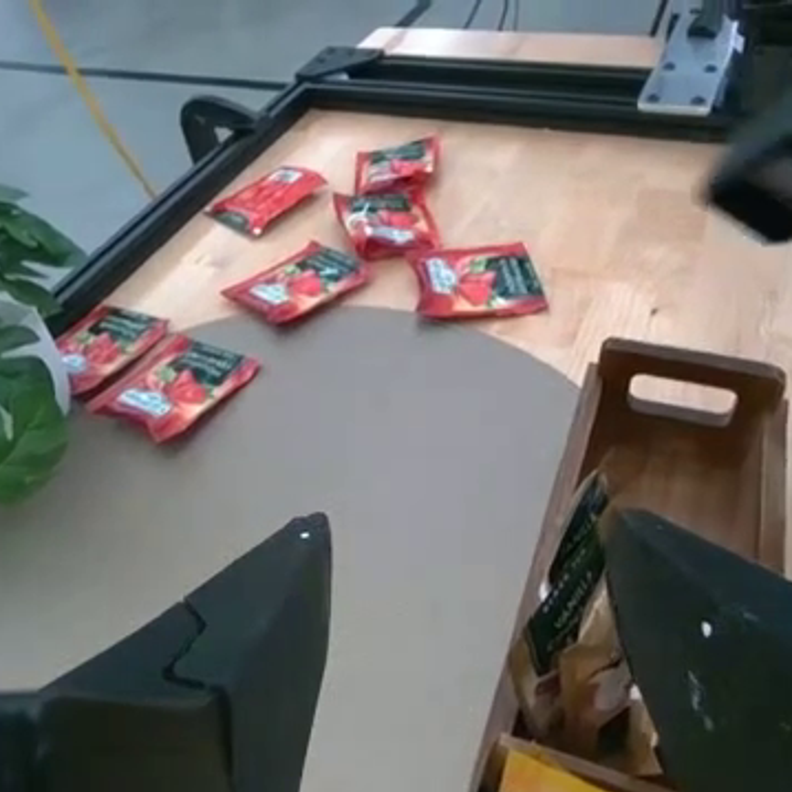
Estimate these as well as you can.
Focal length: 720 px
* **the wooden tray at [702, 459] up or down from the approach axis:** down
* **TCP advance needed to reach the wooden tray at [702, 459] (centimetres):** 18.5
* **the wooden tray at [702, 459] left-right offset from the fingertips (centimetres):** 12.1 to the right
